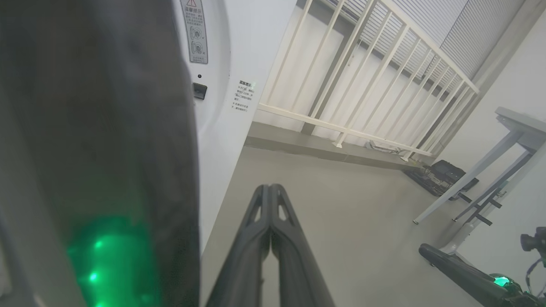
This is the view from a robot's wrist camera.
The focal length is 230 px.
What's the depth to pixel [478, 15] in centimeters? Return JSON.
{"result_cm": 147}

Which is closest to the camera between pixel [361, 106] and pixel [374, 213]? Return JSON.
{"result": "pixel [374, 213]"}

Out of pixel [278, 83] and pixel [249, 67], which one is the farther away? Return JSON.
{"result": "pixel [278, 83]"}

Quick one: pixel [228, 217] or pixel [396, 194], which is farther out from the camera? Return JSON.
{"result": "pixel [396, 194]"}

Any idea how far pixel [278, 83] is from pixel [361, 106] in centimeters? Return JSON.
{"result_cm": 61}

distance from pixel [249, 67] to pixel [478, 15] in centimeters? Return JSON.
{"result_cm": 203}

